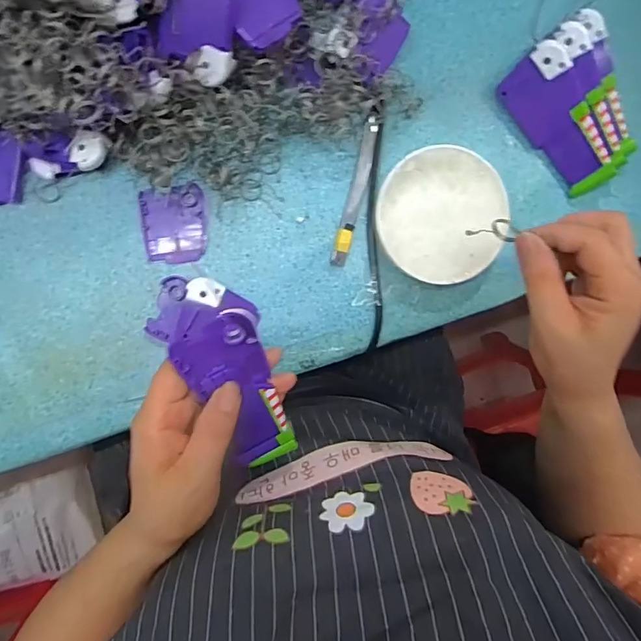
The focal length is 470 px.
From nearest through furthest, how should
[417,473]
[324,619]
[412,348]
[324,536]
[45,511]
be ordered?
[324,619], [324,536], [417,473], [412,348], [45,511]

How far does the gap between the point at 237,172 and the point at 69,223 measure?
0.141 metres

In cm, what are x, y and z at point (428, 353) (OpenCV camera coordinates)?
(13.0, 3.9, 56.7)

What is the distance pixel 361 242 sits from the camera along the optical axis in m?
0.393

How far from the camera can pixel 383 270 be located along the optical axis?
1.294ft

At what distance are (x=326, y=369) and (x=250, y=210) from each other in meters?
0.212

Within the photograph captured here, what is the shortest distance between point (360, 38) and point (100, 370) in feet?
1.095

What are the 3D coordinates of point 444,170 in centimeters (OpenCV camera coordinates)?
(10.1, -12.2, 38.1)

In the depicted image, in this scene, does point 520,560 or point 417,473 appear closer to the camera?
point 520,560

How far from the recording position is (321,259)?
39.5 cm

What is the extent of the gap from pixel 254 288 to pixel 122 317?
0.109 meters

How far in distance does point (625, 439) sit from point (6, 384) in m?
0.478

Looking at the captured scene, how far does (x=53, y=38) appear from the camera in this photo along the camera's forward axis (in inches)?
11.13

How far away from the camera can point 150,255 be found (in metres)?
0.384

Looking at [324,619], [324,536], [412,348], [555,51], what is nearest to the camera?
[324,619]

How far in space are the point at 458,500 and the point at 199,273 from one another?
258mm

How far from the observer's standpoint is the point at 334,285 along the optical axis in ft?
1.305

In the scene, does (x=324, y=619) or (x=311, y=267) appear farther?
(x=311, y=267)

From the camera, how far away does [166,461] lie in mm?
277

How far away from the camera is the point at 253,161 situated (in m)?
0.381

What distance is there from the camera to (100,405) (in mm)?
390

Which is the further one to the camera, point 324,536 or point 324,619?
point 324,536

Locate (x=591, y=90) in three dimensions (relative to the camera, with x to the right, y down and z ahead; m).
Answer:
(0.213, -0.181, 0.372)
